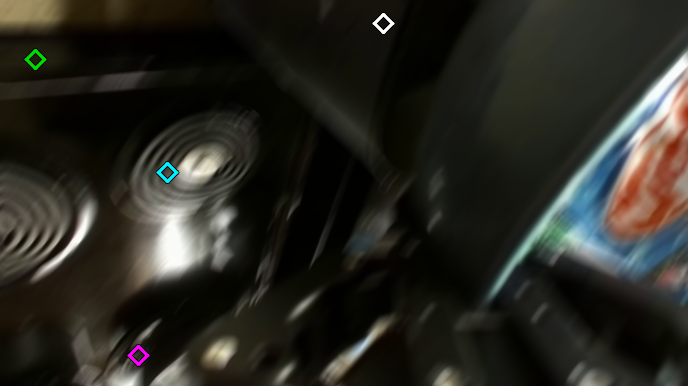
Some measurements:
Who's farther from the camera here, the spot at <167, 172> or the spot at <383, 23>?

The spot at <167, 172> is more distant.

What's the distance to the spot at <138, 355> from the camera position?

I'd estimate 72.8 centimeters.

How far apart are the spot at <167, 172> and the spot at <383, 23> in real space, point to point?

Close to 35.5 centimeters.

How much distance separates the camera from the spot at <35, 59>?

It's roughly 35.4 centimeters from the lens.

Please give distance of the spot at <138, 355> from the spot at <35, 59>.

Somewhere around 55.6 centimeters.

